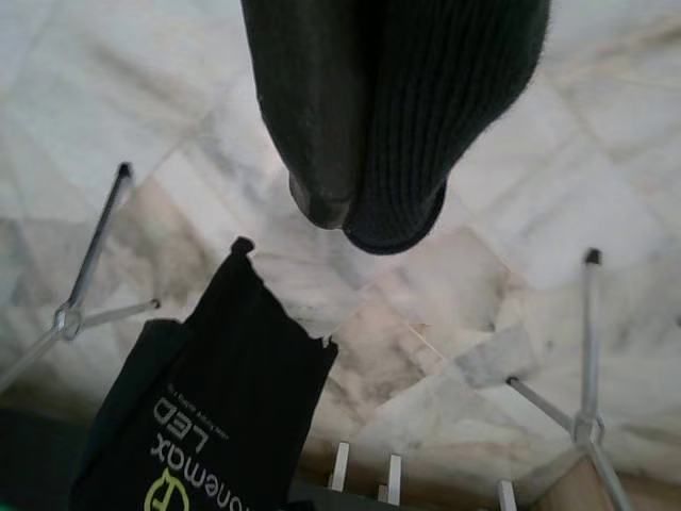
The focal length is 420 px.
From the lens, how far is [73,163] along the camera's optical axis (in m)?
0.98

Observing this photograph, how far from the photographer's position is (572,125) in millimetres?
774

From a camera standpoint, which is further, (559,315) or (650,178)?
(559,315)

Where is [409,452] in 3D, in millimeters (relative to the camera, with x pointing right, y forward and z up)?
(234, 1482, -661)

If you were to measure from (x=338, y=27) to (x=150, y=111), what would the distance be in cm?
94.3

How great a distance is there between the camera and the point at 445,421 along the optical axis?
4.387ft

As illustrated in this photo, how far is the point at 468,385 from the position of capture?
3.994ft

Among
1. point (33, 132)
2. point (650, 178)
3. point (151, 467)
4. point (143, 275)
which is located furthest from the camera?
point (143, 275)

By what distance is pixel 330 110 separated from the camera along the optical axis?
8.6cm

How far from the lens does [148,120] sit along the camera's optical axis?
894 mm

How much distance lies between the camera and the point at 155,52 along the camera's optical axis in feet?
2.69

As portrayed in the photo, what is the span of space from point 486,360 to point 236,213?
2.474 ft

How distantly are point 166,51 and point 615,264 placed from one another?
40.20 inches

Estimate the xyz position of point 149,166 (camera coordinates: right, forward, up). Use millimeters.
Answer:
(-433, 956, 218)

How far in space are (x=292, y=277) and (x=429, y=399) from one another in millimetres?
577

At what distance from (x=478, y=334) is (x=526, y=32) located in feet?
3.60

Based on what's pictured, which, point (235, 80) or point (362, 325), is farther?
point (362, 325)

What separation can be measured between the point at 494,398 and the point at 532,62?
51.07 inches

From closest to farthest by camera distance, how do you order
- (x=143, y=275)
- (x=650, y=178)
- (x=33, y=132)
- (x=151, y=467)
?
(x=151, y=467) < (x=650, y=178) < (x=33, y=132) < (x=143, y=275)

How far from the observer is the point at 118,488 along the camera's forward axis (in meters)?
0.48

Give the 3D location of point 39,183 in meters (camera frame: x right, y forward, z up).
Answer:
(-0.742, 1.038, 0.196)

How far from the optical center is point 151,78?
845 mm

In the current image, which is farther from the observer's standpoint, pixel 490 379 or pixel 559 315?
pixel 490 379
